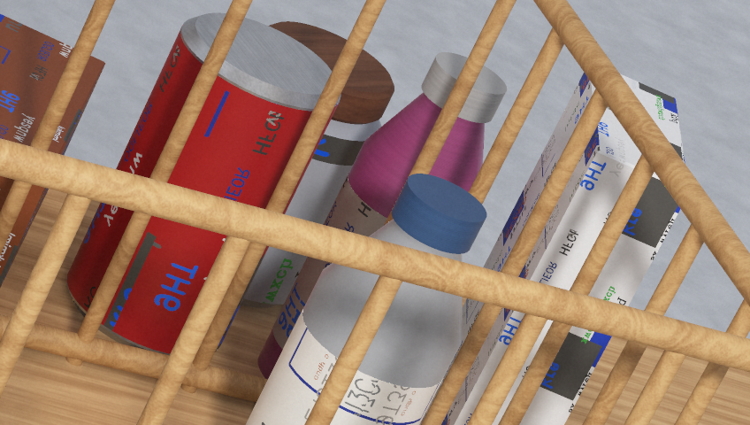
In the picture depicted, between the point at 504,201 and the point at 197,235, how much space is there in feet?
9.151

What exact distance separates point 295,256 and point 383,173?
9.4 cm

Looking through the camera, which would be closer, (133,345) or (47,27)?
(133,345)

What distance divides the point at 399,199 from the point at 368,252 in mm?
217

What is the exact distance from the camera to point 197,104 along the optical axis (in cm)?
120.3

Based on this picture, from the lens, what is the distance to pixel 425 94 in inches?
49.77

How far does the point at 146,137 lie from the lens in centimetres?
125.7

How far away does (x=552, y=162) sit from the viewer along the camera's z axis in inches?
49.63

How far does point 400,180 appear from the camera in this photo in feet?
4.140

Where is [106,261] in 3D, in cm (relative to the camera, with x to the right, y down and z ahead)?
(-10.2, 1.9, 127.0)

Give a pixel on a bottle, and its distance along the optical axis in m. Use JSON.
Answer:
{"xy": [403, 334], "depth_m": 1.129}

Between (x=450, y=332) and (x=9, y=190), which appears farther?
(x=9, y=190)

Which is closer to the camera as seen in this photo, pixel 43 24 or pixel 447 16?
pixel 43 24

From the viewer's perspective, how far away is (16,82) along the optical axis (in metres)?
1.281

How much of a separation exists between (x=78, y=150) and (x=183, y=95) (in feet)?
7.836

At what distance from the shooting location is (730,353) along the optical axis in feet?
3.193

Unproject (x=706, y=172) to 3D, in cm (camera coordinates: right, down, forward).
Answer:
(44.2, -5.4, 444.4)

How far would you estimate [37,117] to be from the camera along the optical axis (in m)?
1.262
